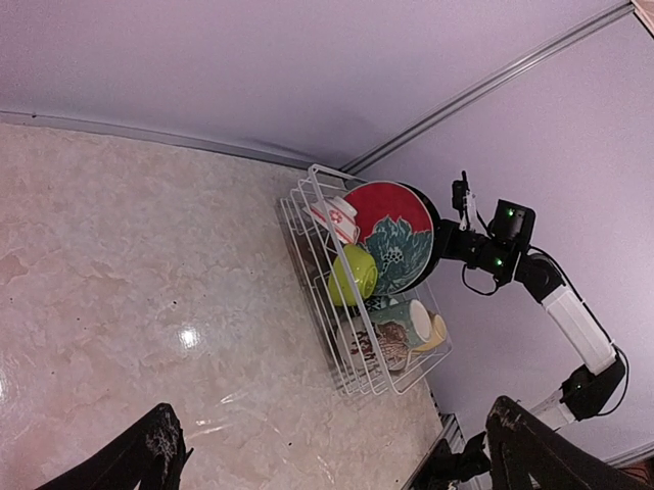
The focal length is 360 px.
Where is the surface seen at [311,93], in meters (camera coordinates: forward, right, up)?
(0.612, -0.031, 0.275)

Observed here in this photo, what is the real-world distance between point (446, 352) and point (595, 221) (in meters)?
0.50

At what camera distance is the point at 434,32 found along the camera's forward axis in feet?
1.79

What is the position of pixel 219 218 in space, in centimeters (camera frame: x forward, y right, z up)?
(54.2, -16.8, 4.2)

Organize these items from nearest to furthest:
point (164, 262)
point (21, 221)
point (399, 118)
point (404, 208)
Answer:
point (21, 221), point (164, 262), point (404, 208), point (399, 118)

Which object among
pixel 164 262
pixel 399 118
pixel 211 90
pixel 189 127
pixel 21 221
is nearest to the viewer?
pixel 21 221

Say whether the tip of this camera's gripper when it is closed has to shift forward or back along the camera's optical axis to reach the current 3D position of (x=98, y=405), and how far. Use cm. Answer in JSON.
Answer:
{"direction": "forward", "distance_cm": 19.4}

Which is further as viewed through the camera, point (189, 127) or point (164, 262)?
point (189, 127)

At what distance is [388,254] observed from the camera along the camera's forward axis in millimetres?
669

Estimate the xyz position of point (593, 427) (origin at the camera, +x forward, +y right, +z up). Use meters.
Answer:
(0.641, 0.653, -0.447)

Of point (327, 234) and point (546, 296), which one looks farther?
point (327, 234)

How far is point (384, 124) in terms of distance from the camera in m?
0.83

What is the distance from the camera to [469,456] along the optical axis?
617 mm

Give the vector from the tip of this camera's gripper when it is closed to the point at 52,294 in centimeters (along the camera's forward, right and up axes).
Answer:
(20.3, -28.8, 0.0)

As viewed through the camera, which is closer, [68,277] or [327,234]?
[68,277]

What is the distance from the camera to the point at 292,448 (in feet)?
1.48

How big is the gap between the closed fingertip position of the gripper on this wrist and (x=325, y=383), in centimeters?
50.1

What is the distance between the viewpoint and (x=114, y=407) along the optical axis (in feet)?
0.98

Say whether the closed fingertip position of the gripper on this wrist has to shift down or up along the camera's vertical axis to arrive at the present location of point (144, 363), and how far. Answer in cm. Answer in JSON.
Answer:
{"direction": "down", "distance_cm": 8.0}

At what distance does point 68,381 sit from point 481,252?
0.61 metres

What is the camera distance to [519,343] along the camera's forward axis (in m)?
0.77

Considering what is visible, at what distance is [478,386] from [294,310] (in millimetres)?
560

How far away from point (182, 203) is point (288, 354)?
0.28 metres

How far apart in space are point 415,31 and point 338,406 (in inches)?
25.53

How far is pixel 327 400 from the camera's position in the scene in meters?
0.55

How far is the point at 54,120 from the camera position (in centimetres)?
37.0

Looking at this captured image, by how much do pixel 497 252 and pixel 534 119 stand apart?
1.379 feet
